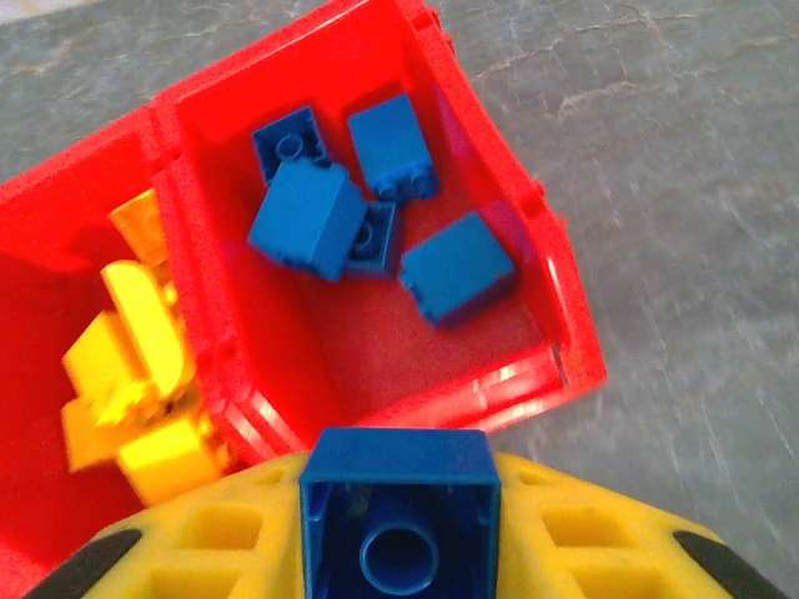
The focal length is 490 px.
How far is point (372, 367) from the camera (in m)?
0.231
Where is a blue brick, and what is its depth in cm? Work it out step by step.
Position in the image: (312, 212)
Edge pixels: (265, 196), (356, 233)
Apparent size = √((356 − 265)² + (233 − 196)²) = 98 px
Real size ≈ 4.1 cm
Distance = focal length × real size ÷ apparent size = 490 × 4.1 ÷ 98 = 20.5 cm
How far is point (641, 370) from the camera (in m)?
0.206
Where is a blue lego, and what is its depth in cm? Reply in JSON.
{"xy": [401, 502], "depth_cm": 8.8}
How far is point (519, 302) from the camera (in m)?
0.223
